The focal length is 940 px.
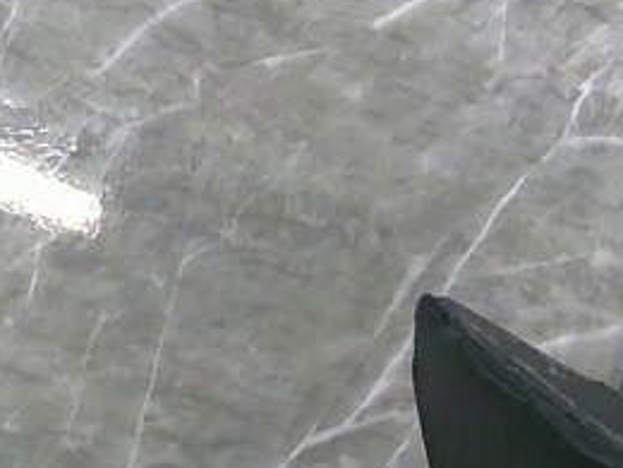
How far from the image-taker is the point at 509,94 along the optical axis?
0.36m

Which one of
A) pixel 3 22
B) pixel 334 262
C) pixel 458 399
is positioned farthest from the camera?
pixel 334 262

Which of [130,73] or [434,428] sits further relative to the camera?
[130,73]

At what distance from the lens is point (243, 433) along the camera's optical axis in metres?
0.32

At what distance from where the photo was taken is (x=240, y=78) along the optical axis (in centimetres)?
33.0

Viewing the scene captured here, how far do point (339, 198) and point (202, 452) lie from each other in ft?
0.33

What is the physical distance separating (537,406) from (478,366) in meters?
0.02

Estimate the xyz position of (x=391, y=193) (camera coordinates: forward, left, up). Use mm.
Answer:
(343, -28, 15)

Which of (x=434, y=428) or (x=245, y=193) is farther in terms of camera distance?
(x=245, y=193)

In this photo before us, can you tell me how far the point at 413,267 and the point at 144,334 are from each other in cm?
9.9

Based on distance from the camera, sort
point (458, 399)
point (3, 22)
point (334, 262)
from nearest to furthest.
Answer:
point (458, 399)
point (3, 22)
point (334, 262)

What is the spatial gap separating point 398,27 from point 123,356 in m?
0.15

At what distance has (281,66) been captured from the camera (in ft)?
1.10

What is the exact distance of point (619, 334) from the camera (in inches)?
14.34

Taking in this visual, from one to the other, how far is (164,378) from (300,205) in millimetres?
76

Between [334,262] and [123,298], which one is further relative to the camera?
[334,262]

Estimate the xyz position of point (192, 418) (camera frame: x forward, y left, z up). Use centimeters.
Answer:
(31.5, 4.0, -6.2)

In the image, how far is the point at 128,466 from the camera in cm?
30.8

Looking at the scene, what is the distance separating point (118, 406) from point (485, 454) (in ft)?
0.68

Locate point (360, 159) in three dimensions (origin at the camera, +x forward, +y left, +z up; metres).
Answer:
(0.340, -0.017, 0.027)

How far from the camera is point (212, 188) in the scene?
0.32m

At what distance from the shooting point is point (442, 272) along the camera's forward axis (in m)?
0.35

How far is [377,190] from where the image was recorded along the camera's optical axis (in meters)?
0.34
